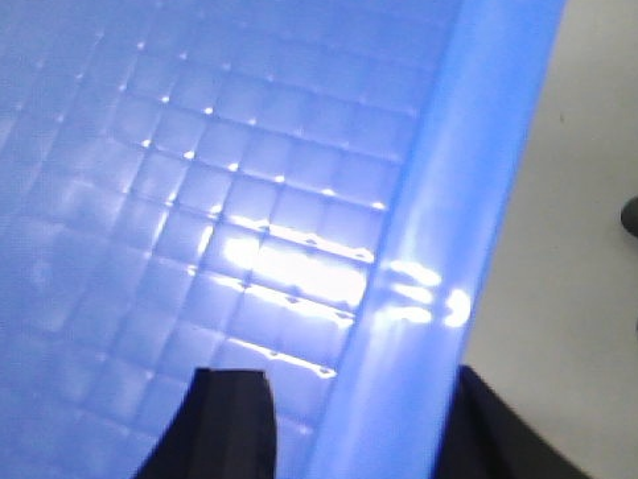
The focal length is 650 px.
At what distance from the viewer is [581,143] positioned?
1029mm

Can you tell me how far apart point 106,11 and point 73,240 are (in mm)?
113

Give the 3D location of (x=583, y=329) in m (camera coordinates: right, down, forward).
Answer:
(0.396, 0.135, 0.980)

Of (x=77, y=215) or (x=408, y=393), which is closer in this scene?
(x=408, y=393)

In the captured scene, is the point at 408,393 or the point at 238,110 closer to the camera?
the point at 408,393

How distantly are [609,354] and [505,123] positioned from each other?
0.93 meters

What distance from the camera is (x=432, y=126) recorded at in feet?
0.50

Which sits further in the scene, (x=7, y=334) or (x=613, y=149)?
(x=613, y=149)

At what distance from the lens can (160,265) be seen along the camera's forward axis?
0.824ft

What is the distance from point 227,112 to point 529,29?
0.15 m

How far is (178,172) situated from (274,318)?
7.4cm

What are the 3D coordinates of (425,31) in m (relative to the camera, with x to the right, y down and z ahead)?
(0.046, -0.090, 0.279)

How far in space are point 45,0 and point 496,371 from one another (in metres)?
0.84

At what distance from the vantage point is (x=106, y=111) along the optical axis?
0.931ft

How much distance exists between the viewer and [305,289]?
25.6 centimetres

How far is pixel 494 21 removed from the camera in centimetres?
16.0

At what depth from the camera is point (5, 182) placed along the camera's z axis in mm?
278

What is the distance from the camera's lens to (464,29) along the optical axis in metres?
0.16

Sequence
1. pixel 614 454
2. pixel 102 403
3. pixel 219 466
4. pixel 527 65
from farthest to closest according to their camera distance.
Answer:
1. pixel 614 454
2. pixel 102 403
3. pixel 527 65
4. pixel 219 466

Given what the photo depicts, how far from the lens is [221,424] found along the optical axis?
9.5 cm

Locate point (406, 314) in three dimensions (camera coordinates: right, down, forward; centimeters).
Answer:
(1.7, 1.5, 12.7)

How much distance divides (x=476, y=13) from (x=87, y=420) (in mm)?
196

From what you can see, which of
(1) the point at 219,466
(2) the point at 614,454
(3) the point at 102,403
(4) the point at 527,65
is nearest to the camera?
(1) the point at 219,466
